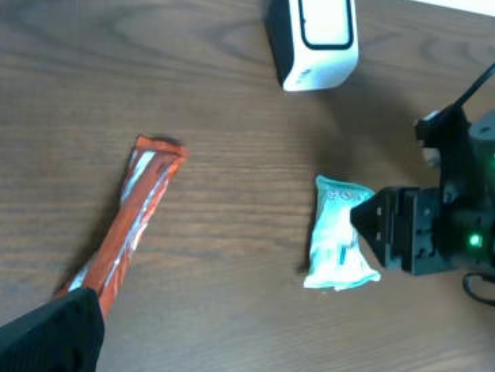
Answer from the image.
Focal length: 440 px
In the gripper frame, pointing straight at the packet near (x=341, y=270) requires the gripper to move down.
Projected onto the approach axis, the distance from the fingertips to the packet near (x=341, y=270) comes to 29.5 cm.
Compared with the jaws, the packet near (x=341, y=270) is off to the right.
